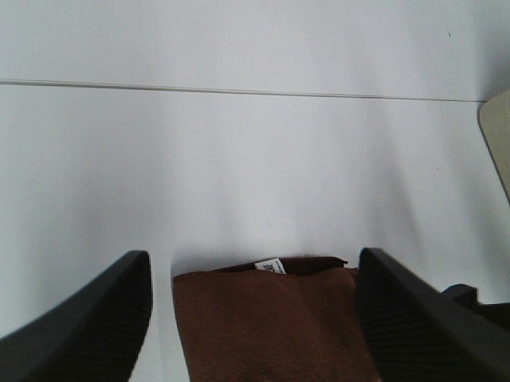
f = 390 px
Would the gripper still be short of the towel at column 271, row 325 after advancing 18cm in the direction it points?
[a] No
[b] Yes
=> a
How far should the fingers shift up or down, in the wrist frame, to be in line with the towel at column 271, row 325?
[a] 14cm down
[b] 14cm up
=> a
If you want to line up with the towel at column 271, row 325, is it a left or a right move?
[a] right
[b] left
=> a
